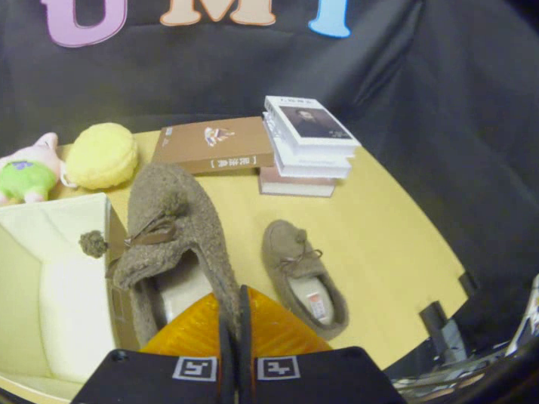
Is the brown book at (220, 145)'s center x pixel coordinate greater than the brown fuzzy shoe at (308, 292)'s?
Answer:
No
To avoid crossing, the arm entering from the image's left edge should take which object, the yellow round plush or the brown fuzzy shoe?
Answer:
The yellow round plush
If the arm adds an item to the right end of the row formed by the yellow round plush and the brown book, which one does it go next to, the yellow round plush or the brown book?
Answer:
The brown book
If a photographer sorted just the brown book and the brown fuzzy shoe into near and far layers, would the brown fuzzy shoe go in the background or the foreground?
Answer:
The foreground
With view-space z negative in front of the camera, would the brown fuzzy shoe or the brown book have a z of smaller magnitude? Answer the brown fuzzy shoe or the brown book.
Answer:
The brown fuzzy shoe
